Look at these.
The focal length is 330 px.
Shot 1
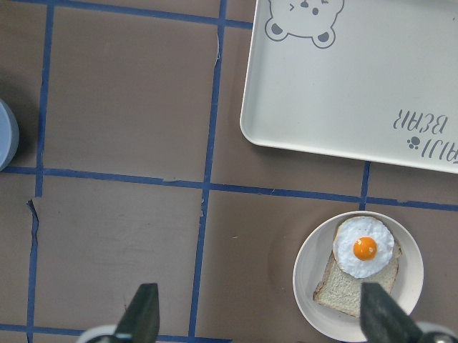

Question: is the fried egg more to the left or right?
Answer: right

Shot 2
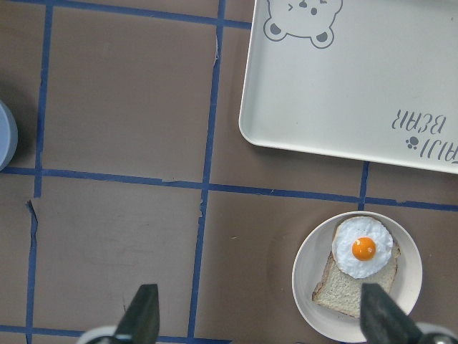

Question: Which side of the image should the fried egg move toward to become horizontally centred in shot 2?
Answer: left

